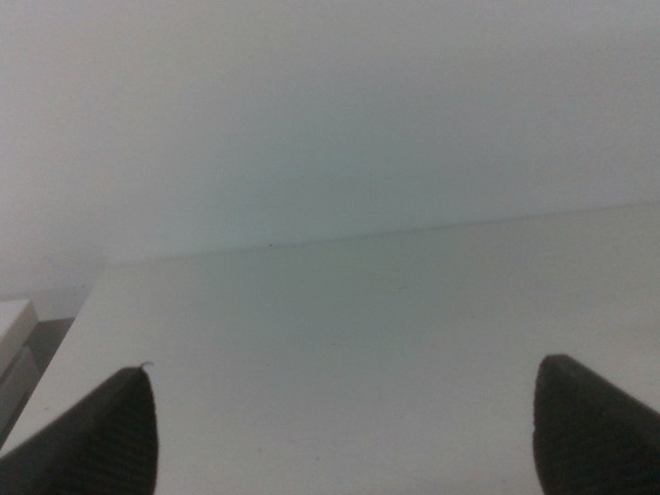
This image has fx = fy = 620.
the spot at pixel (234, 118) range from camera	23.0 in.
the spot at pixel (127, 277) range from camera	24.1 in.
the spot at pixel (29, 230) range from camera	24.6 in.
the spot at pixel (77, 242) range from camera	24.9 in.
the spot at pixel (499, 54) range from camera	22.5 in.
